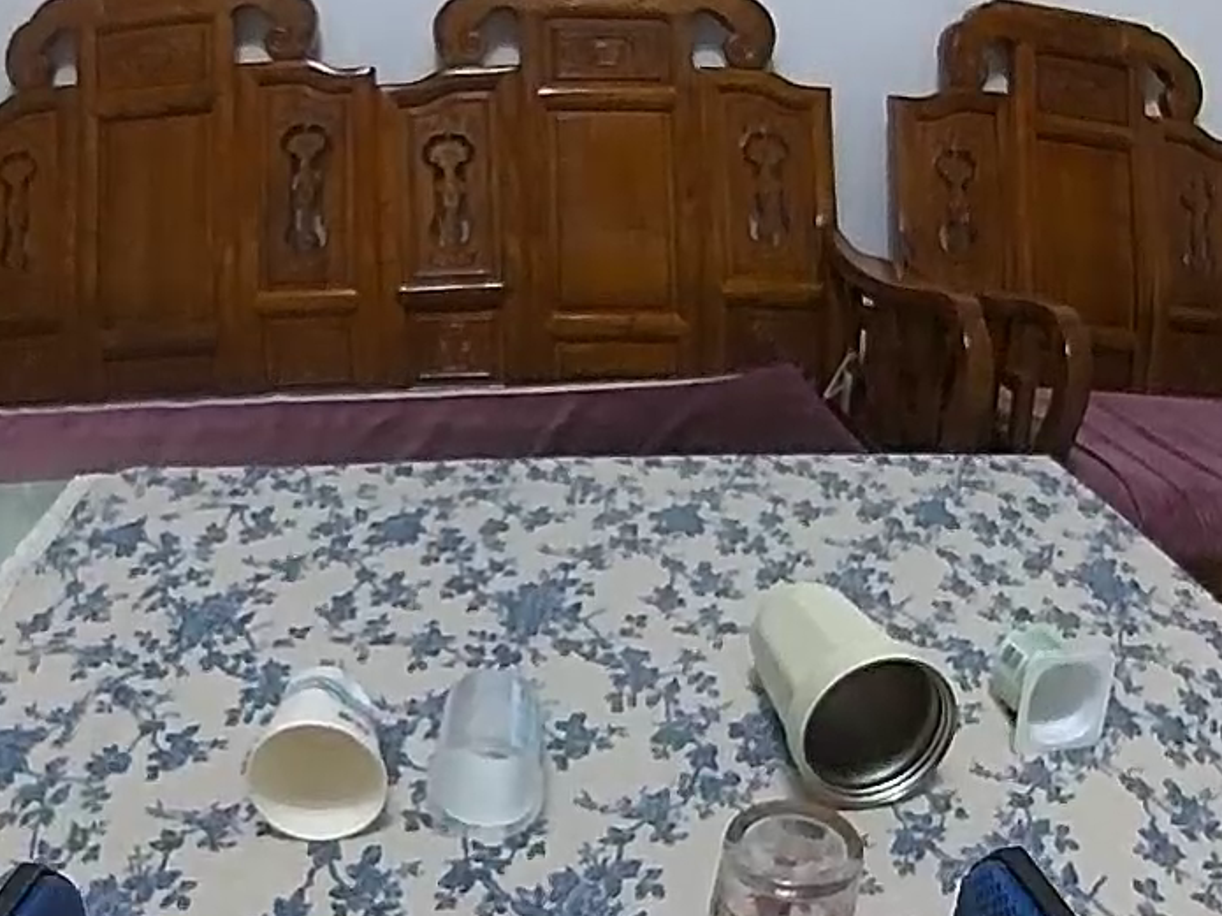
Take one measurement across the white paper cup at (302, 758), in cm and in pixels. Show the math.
Physical size ~ 7.1 cm
Endpoints: (245, 769), (382, 744)
Size in the image = sqrt((382 - 245)**2 + (769 - 744)**2) = 139 px
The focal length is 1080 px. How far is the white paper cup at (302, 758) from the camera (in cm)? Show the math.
Depth = focal length * physical size / size in the image = 1080 * 7.1 / 139 = 55.2 cm
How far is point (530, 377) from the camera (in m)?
1.639
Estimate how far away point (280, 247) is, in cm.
159.0
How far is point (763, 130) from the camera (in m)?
1.559
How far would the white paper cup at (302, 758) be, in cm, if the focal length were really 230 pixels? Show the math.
Depth = focal length * physical size / size in the image = 230 * 7.1 / 139 = 11.7 cm
